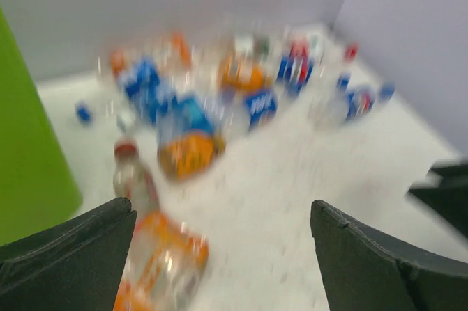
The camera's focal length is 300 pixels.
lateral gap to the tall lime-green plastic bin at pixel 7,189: 23.4 centimetres to the left
